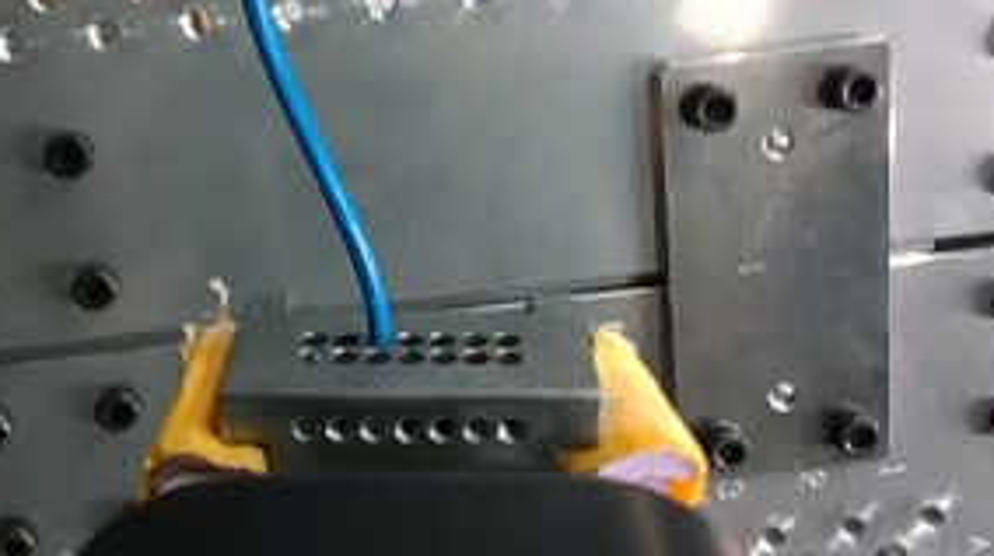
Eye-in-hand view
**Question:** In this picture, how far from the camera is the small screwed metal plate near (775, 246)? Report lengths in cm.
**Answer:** I'd estimate 23.9 cm.

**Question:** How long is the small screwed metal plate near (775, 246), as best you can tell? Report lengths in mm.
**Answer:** 100 mm.

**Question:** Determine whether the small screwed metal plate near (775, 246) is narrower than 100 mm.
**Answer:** Yes

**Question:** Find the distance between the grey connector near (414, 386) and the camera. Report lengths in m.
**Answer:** Approximately 0.109 m.

